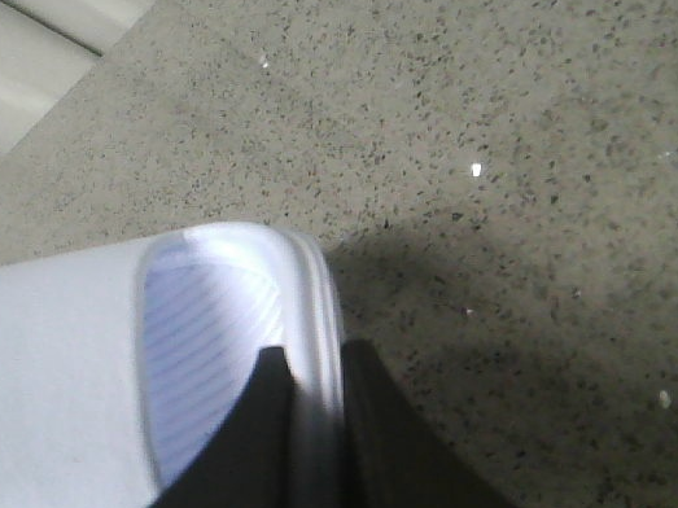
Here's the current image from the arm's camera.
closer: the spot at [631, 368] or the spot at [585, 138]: spot at [631, 368]
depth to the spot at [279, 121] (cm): 29.3
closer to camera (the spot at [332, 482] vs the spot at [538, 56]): spot at [332, 482]
